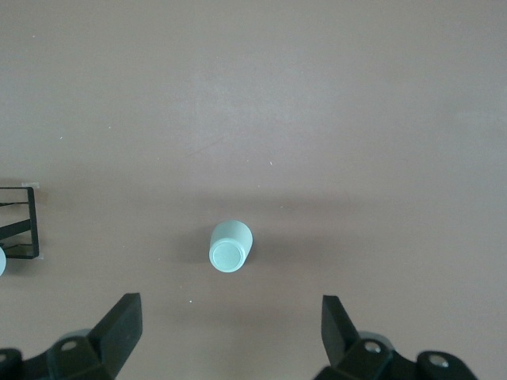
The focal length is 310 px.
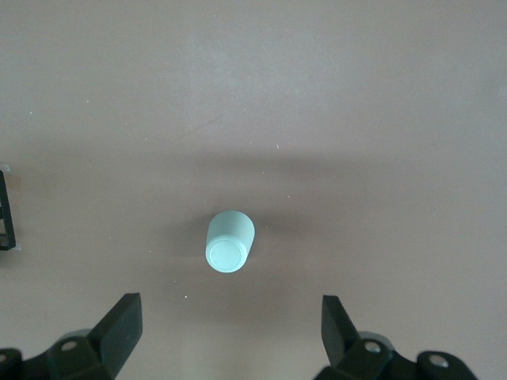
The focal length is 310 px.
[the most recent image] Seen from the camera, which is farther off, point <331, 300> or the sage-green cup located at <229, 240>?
The sage-green cup located at <229, 240>

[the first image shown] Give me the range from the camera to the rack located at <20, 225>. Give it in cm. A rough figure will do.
About 52 cm

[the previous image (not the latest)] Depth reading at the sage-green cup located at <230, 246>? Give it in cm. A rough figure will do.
About 47 cm

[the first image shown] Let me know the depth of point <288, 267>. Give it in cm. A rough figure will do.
About 56 cm

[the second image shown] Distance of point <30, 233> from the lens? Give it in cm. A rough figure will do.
About 50 cm

